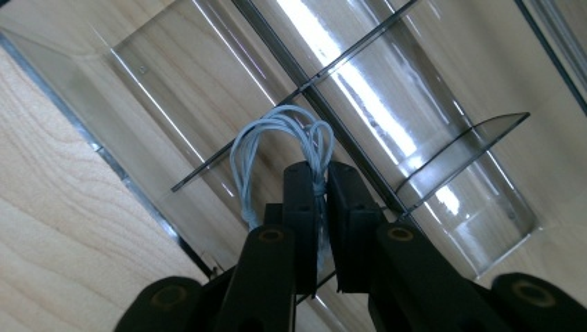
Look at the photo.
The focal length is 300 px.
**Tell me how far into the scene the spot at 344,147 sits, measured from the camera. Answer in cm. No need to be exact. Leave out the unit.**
13

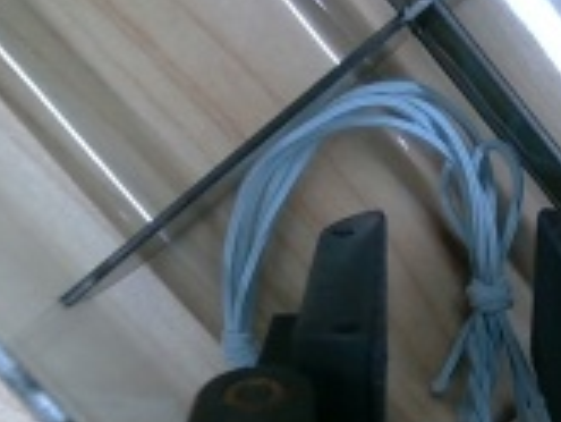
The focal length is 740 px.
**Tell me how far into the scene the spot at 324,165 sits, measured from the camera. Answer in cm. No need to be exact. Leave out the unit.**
11

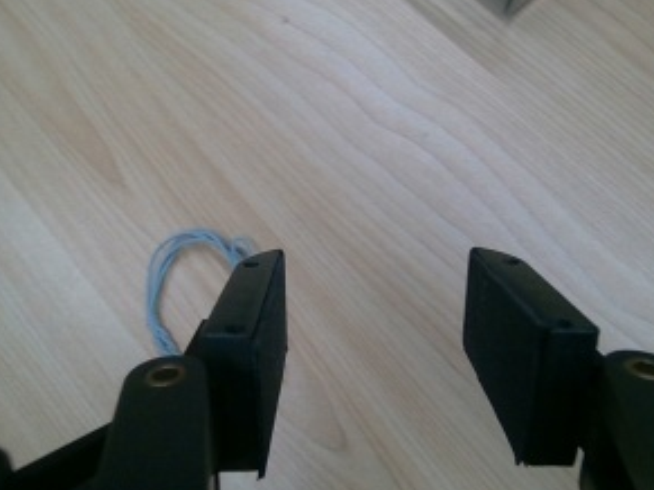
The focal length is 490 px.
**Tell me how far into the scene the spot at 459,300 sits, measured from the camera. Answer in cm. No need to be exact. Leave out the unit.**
21

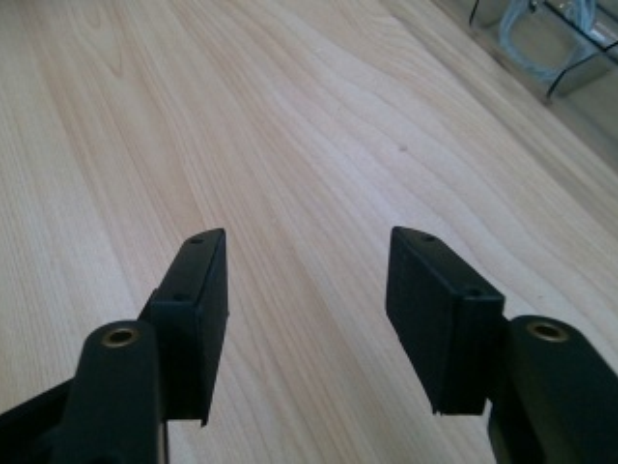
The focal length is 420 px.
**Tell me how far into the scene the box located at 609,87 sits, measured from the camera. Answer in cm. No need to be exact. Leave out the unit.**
23

